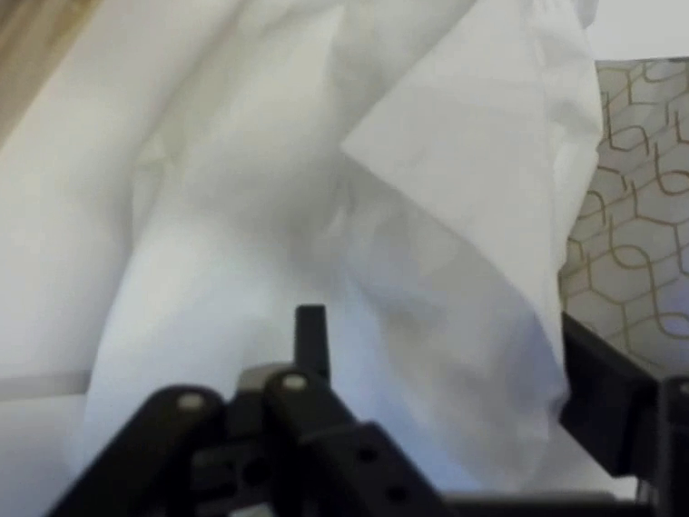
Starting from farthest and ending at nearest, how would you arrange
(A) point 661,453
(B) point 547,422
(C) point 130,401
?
(C) point 130,401, (B) point 547,422, (A) point 661,453

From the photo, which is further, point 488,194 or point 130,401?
point 130,401

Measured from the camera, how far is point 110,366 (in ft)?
0.594

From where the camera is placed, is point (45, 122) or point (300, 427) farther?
point (45, 122)

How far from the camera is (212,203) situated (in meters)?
0.183

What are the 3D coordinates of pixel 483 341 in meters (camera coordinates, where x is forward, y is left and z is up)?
(0.149, -0.030, -0.018)

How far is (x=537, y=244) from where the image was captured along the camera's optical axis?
147mm

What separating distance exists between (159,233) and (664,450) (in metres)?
0.132

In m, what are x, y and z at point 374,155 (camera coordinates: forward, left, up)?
(0.147, -0.006, 0.022)

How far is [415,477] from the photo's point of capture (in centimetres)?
9.2

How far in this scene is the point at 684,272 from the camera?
0.162 meters

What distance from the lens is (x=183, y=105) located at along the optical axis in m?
0.189

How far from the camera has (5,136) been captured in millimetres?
176

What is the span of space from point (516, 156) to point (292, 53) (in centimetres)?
6.9

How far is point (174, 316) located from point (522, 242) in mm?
95

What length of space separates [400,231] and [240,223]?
0.167 ft

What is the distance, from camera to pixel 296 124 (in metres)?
0.181
